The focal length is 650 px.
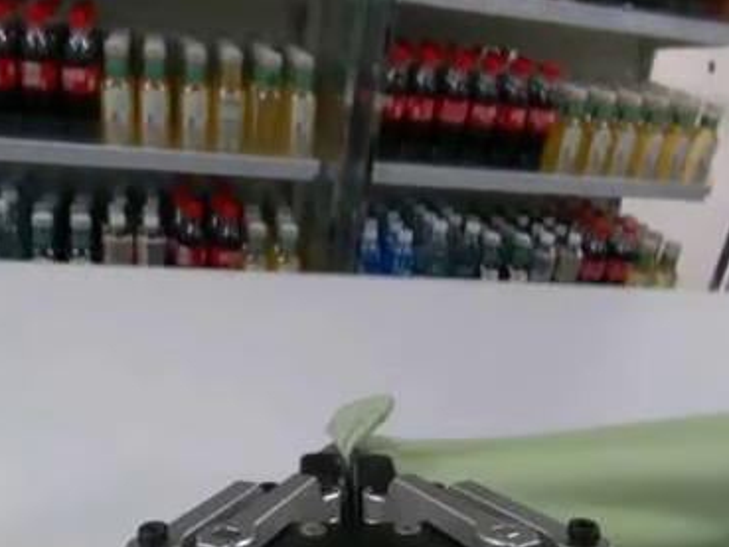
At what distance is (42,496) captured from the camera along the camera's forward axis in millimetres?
283

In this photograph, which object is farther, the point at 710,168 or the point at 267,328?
the point at 710,168

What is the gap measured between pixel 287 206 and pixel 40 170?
1.857 feet

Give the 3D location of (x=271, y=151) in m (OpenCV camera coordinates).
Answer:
(-0.195, -0.252, 1.353)

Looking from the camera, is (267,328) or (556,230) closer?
(267,328)

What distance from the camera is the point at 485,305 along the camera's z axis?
22.18 inches

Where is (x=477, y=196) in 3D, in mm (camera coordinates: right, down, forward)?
(290, -199, 1755)

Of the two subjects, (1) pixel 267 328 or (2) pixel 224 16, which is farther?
(2) pixel 224 16

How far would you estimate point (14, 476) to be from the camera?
0.29 m

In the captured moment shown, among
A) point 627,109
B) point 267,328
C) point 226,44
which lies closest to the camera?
point 267,328

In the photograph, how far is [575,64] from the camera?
1.82 meters

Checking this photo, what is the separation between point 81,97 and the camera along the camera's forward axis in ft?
3.97

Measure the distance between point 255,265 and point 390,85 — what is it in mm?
468

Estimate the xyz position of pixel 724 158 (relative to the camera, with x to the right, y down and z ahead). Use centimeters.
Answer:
(88.4, -28.0, 170.5)

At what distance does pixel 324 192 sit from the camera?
1.34m

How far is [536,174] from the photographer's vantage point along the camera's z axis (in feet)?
4.95

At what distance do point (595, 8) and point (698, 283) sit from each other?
860 millimetres

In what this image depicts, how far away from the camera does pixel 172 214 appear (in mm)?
1386

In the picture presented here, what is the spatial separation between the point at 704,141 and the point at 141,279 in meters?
1.53

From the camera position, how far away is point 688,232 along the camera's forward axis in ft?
6.12

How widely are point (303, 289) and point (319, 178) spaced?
0.85 m

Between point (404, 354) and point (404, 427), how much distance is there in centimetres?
8.7

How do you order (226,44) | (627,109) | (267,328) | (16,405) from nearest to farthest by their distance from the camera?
(16,405)
(267,328)
(226,44)
(627,109)
